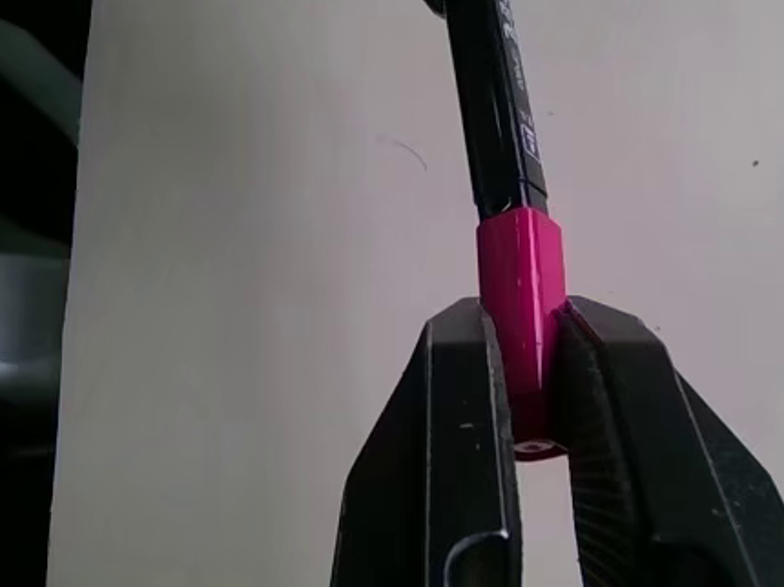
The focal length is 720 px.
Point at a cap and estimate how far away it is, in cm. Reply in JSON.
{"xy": [520, 318], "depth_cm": 9.2}
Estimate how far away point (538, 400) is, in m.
0.089
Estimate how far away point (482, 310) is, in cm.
9.2
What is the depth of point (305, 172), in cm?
19.8
